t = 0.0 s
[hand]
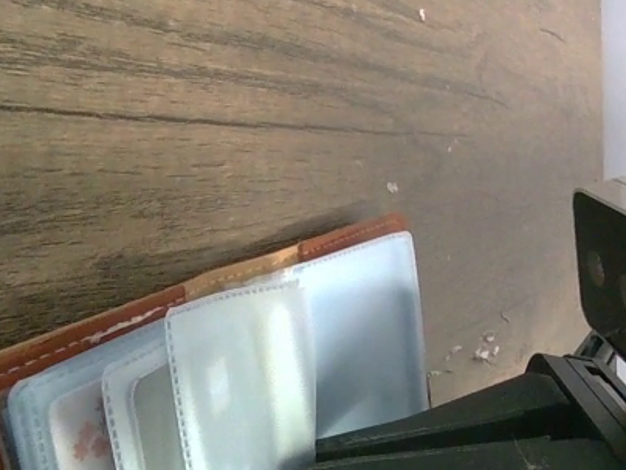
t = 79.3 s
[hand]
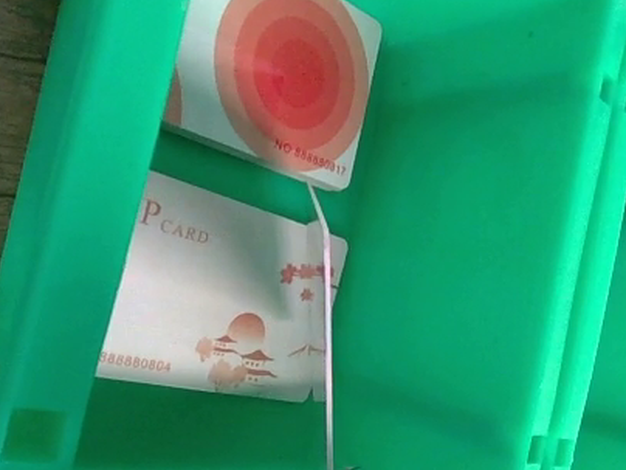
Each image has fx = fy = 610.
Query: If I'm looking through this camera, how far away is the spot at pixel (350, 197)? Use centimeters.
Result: 20.0 cm.
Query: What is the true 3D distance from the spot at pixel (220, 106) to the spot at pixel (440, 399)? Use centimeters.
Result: 9.7 cm.
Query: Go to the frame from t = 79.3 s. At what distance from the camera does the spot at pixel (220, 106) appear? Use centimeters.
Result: 16.6 cm.
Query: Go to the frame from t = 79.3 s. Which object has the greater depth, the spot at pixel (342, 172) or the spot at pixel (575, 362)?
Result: The spot at pixel (342, 172).
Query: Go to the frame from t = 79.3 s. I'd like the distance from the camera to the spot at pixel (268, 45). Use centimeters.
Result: 17.2 cm.
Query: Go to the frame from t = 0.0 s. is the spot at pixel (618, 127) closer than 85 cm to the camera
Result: Yes.
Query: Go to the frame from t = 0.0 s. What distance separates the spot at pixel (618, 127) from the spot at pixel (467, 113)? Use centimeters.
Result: 43.6 cm.
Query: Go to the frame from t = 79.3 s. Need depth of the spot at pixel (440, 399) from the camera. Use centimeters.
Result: 15.7 cm.
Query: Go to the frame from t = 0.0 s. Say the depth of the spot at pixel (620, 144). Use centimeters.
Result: 65.1 cm.
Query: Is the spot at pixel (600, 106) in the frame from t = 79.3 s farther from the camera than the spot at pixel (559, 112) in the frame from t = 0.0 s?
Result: No.
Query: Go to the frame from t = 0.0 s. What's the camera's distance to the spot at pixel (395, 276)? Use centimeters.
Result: 19.0 cm.
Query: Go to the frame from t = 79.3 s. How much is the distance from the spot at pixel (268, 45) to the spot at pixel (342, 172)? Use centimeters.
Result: 4.3 cm.
